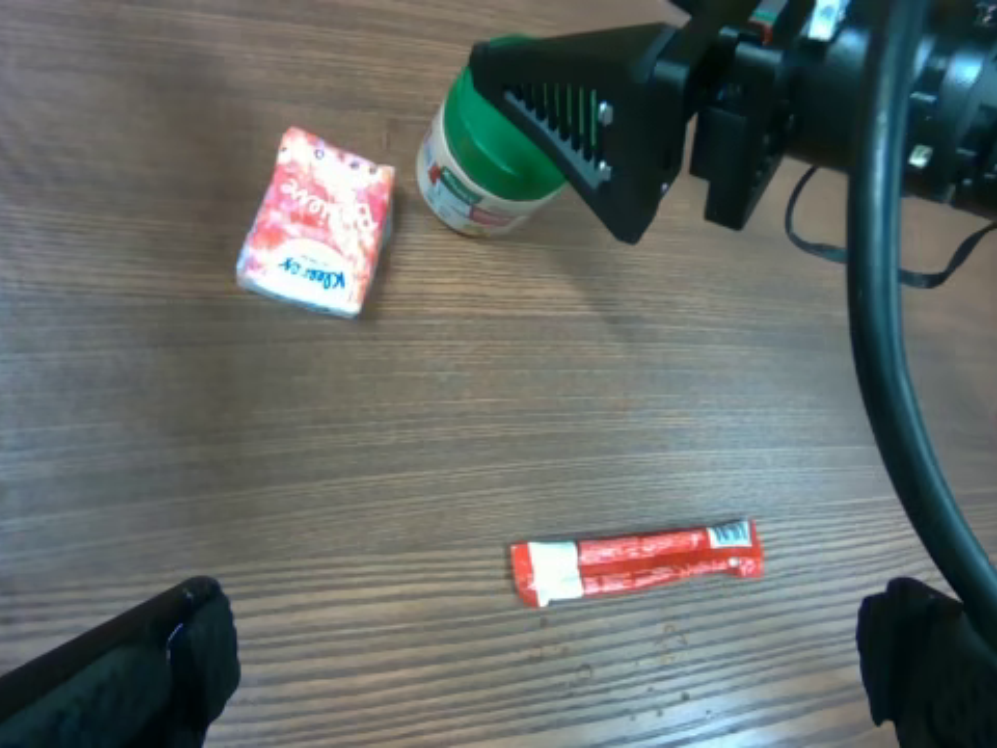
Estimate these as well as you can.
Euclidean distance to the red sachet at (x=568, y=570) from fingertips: 26 centimeters
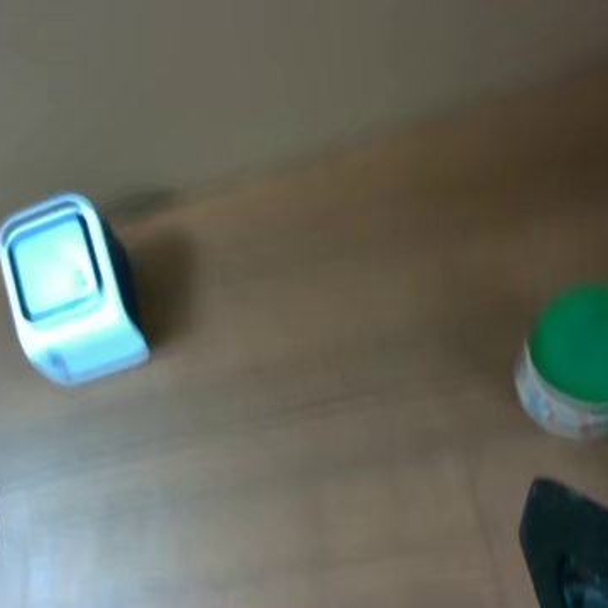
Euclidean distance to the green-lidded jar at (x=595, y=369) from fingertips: 26 centimeters
